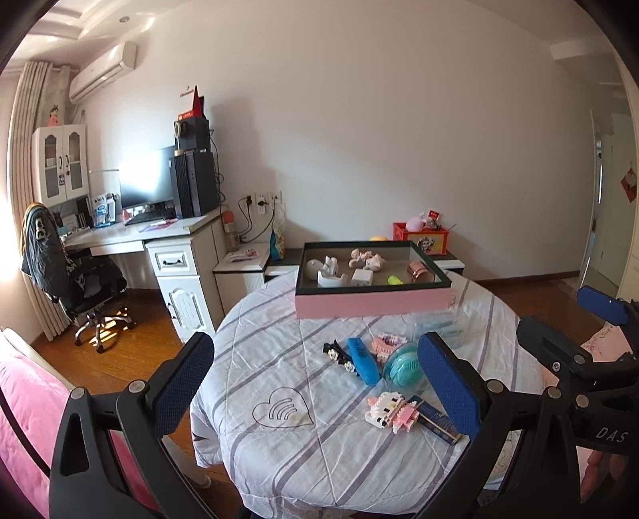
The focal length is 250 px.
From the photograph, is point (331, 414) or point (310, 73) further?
point (310, 73)

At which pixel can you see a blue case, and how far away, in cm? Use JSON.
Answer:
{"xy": [362, 360], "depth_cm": 28.7}

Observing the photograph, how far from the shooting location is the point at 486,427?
1.75 inches

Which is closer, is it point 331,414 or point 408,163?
point 331,414

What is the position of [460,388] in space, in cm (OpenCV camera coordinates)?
(5.1, 4.4, 6.7)

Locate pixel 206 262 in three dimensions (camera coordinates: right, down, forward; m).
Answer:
(-0.585, 0.001, 1.253)

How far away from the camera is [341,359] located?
315 millimetres

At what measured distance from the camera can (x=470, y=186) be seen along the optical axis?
1479mm

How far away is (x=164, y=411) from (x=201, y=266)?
126.7cm

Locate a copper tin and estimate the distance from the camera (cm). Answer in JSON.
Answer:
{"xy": [417, 272], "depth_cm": 47.3}

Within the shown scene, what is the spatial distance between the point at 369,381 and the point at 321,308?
178 mm

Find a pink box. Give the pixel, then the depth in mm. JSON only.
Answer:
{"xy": [374, 306], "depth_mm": 411}

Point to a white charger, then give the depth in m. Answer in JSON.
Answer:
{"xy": [362, 277], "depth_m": 0.499}

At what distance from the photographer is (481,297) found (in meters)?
0.430

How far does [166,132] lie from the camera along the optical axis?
1.362 meters

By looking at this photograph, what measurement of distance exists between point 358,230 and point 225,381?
1453 millimetres

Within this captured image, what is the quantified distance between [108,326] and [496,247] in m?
3.248

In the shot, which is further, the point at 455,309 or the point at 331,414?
the point at 455,309

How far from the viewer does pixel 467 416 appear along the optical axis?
2.28 inches

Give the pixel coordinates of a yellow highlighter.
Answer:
[394,280]

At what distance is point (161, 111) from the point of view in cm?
129.7

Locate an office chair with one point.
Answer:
(76,276)

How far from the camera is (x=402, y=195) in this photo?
1530 mm
